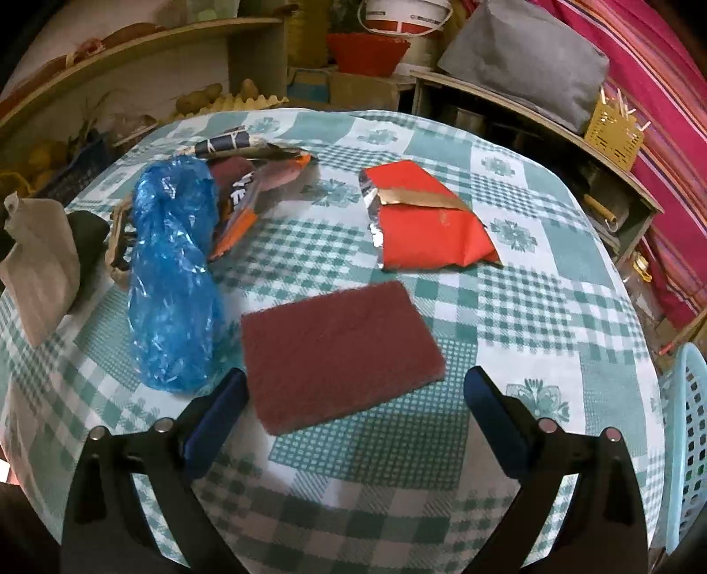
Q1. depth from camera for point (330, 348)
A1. 11.5cm

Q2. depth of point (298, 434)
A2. 10.2cm

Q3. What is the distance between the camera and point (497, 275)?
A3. 16.9cm

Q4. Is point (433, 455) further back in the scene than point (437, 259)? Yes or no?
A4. No

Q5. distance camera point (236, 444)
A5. 9.5cm

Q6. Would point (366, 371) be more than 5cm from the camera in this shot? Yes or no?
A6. Yes

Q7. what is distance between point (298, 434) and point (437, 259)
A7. 12.1cm

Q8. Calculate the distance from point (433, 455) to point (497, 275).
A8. 12.6cm

